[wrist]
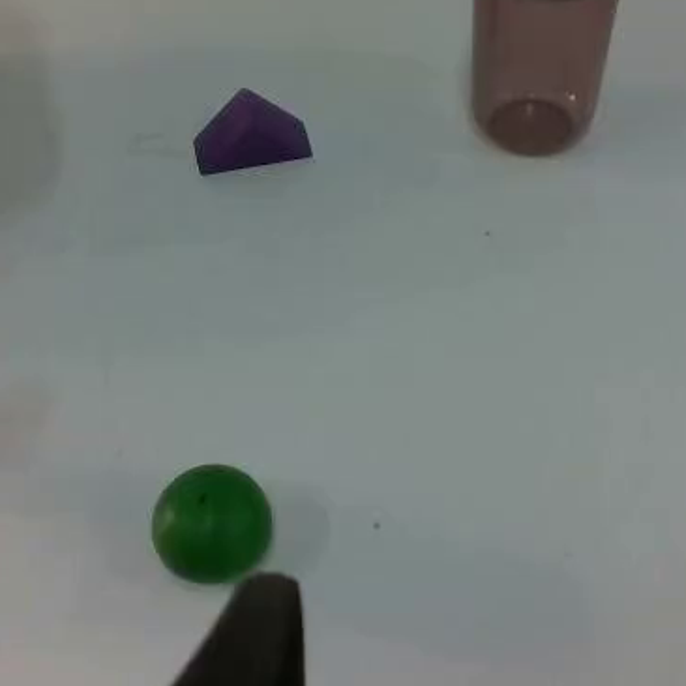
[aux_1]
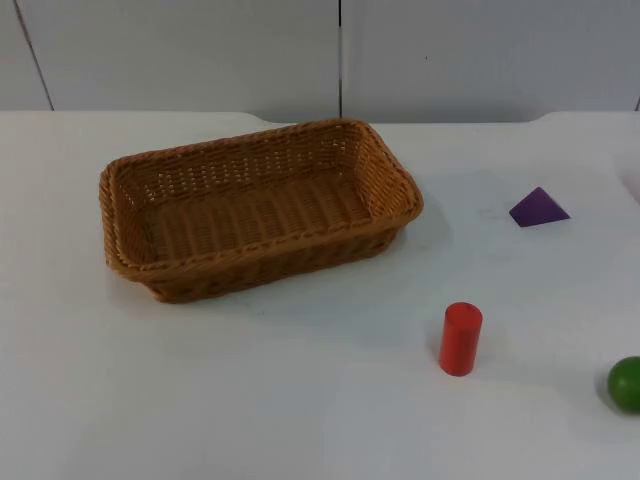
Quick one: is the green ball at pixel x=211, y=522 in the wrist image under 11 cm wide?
yes
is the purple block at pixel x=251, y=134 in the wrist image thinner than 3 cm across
no
